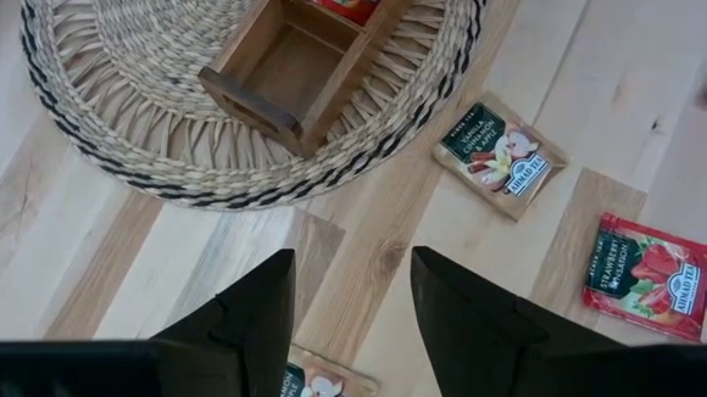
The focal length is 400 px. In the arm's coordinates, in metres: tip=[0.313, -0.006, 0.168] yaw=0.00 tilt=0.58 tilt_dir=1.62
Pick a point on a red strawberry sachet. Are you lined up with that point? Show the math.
Red strawberry sachet: at (646, 280)
Where the gripper would land: (342, 282)
Gap right in the picture ≈ 0.202 m
Gap up in the picture ≈ 0.000 m
Picture right, in the arm's axes = (cos(yaw), sin(yaw)) = (cos(0.00), sin(0.00)) = (1.000, 0.000)
Picture up, in the arm's axes = (-sin(yaw), cos(yaw)) = (0.000, 1.000)
Move = gap right × picture right + gap up × picture up = 0.202 × (1.000, 0.000) + 0.000 × (0.000, 1.000) = (0.202, 0.000) m
Target = tip + move = (0.313, -0.006) + (0.202, 0.000) = (0.515, -0.006) m
Length of the move = √(0.202² + 0.000²) = 0.202 m
Lined up (within 0.02 m)? 0.202 ≥ 0.02, so no
